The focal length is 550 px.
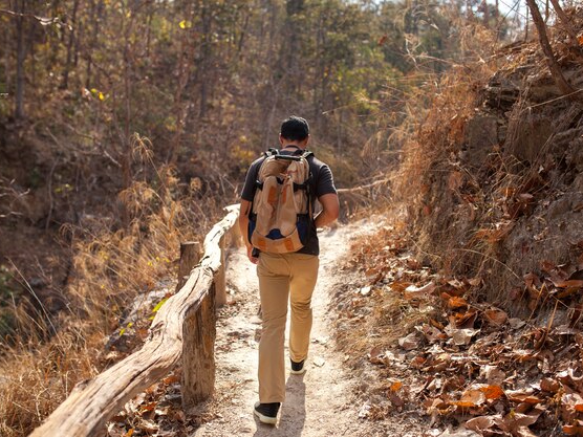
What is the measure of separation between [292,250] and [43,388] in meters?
2.31

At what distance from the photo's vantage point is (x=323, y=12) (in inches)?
970

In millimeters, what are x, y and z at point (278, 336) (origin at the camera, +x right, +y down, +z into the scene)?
(-87, 791, 3651)

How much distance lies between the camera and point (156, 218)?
8156 millimetres

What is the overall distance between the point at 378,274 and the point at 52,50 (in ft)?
62.3

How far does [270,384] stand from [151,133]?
1809 centimetres

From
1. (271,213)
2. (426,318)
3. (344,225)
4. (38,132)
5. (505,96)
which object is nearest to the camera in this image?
(271,213)

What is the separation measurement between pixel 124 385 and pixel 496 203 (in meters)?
3.51

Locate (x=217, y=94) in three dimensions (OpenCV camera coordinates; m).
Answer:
(-3.20, -5.36, 23.71)

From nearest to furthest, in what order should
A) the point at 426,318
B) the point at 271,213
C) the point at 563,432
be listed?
the point at 563,432 → the point at 271,213 → the point at 426,318

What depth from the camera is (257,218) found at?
11.9 feet

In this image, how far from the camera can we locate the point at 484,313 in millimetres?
4001

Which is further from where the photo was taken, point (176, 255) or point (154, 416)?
point (176, 255)

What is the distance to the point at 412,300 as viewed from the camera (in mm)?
4824

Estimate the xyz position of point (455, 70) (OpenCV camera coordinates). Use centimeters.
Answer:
(190, -171, 631)

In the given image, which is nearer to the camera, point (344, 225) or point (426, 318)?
point (426, 318)

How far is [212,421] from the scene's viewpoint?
3.86 metres

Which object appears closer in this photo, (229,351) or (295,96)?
(229,351)

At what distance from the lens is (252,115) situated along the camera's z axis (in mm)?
24546

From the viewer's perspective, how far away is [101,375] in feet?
7.99

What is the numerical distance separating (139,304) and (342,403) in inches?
128

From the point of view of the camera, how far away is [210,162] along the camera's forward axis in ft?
68.3

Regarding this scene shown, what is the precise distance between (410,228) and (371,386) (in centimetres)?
277
